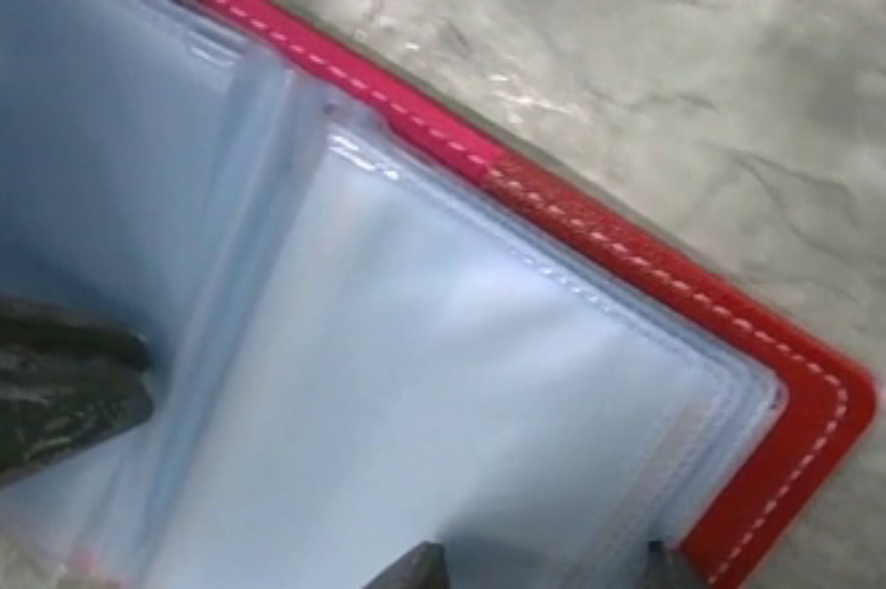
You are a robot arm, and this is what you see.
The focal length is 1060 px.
Q1. Is the card holder near (392, 365) misaligned with the gripper's forward direction by a distance of more than 5 cm? (Y/N)
A1. N

Q2. The red cover near (833, 397) is the destination. Which way should the card holder near (392, 365) be pushed: left or right?
A2. right

